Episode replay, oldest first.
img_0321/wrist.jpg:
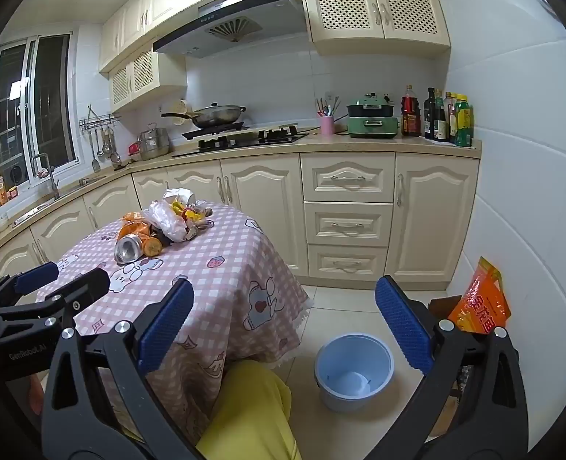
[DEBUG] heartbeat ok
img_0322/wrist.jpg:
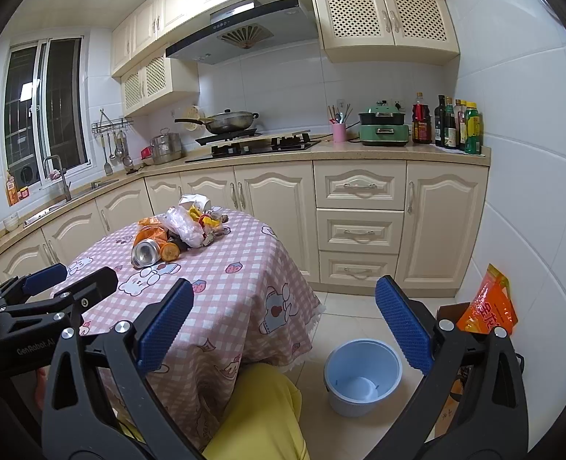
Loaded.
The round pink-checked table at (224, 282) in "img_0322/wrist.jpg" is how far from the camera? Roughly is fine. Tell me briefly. Looks like 0.33 meters.
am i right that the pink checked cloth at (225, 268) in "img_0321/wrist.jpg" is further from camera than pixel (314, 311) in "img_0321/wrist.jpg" no
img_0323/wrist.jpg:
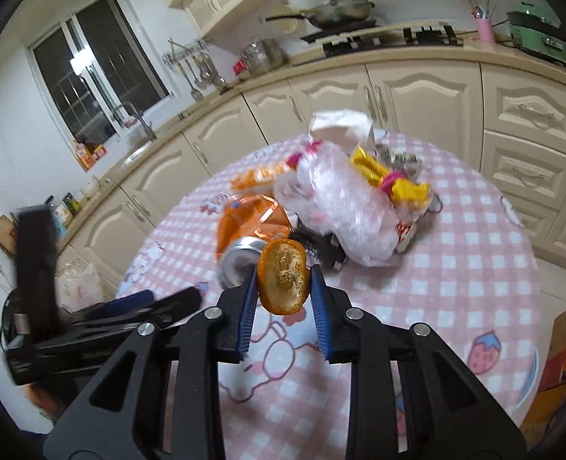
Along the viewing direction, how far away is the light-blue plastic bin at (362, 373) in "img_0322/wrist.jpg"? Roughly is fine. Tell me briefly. Around 0.72 meters.
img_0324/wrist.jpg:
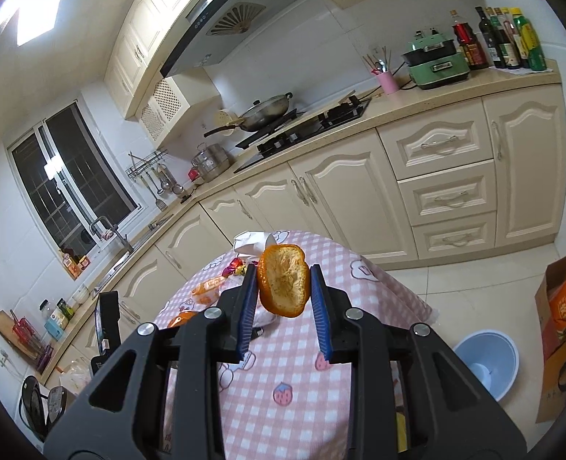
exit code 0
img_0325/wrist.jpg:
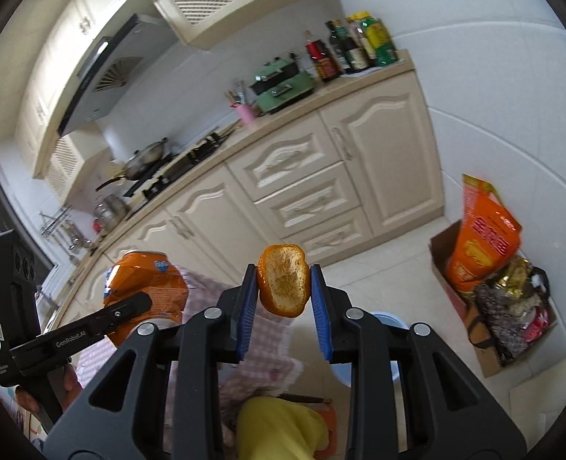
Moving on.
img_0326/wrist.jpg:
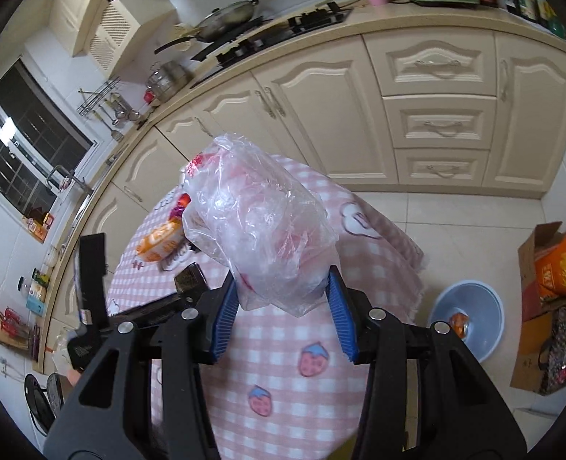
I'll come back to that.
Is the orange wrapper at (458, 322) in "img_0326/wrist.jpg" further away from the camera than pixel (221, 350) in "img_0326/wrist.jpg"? yes
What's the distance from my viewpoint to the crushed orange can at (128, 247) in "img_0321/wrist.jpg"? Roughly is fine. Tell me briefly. It's 0.36 meters away.
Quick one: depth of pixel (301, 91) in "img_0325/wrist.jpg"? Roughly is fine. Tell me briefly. I'd estimate 0.76 meters.
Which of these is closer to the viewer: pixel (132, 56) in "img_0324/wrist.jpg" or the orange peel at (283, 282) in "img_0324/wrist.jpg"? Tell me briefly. Looks like the orange peel at (283, 282) in "img_0324/wrist.jpg".
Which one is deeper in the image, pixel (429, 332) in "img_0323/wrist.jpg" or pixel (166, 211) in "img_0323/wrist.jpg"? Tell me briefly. Pixel (166, 211) in "img_0323/wrist.jpg" is the more distant one.
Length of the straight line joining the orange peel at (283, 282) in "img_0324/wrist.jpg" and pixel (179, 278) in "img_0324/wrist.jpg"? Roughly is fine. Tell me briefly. Around 1.37 meters, point to point.
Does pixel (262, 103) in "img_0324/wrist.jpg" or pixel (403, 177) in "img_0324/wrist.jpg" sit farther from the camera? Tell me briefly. That's pixel (262, 103) in "img_0324/wrist.jpg".
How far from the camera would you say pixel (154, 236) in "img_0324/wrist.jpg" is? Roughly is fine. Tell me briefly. Around 1.21 meters.
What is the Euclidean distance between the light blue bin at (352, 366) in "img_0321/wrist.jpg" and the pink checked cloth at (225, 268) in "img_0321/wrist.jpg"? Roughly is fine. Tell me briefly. Around 0.72 meters.
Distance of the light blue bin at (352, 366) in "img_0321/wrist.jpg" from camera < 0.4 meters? no
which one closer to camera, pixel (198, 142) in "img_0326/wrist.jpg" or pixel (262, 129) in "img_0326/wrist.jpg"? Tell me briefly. The nearer one is pixel (262, 129) in "img_0326/wrist.jpg".
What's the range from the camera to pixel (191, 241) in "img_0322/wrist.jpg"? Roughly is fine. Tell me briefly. Around 0.41 meters.
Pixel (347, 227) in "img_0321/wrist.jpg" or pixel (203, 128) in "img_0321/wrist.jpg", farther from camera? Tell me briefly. Pixel (203, 128) in "img_0321/wrist.jpg" is farther.
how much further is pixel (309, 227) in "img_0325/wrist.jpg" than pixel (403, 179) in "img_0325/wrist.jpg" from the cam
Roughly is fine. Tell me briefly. 0.17 meters more distance.
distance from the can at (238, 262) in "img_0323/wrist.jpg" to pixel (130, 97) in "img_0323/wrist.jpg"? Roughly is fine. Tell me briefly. 1.83 meters
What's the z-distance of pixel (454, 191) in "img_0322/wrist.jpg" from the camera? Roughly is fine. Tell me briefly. Around 0.76 meters.
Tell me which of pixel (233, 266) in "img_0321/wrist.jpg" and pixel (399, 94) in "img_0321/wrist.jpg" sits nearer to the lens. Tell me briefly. Should be pixel (233, 266) in "img_0321/wrist.jpg".
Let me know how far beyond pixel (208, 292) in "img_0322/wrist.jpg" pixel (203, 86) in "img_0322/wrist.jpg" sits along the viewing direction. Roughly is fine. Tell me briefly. Close to 1.18 meters.
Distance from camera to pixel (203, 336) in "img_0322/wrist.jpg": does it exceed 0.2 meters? yes
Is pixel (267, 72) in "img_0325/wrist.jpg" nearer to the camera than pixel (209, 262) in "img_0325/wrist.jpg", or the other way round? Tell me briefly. Looks like pixel (267, 72) in "img_0325/wrist.jpg".
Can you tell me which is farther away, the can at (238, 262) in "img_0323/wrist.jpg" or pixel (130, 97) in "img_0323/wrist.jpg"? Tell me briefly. The farther one is pixel (130, 97) in "img_0323/wrist.jpg".
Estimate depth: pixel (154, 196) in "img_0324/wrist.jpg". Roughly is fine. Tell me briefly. Around 1.74 meters.
